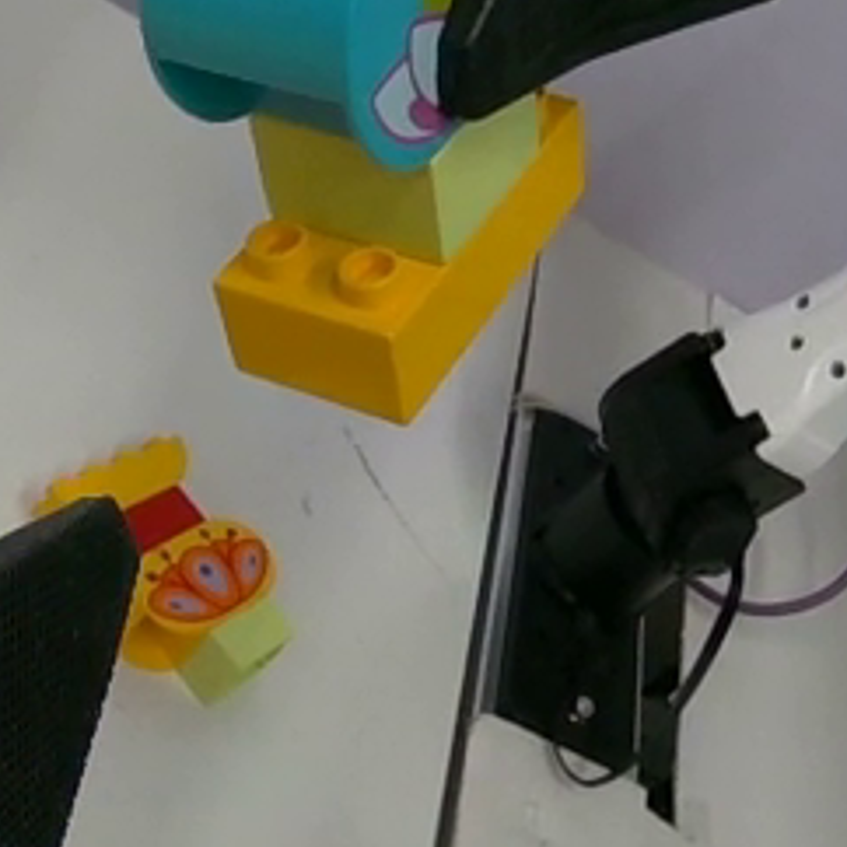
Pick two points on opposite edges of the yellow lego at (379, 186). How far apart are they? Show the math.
Real size ~ 3.9 cm
Opposite edges: (267, 194), (519, 178)
Size in pixels = sqrt((519 - 267)**2 + (194 - 178)**2) = 253 px
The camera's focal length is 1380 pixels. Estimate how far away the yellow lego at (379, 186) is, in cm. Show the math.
Depth = focal length * real size / size in pixels = 1380 * 3.9 / 253 = 21.3 cm
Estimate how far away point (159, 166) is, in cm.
71.7
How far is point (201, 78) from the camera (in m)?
0.185
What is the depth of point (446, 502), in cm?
68.6
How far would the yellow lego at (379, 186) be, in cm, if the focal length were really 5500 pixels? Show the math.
Depth = focal length * real size / size in pixels = 5500 * 3.9 / 253 = 84.8 cm
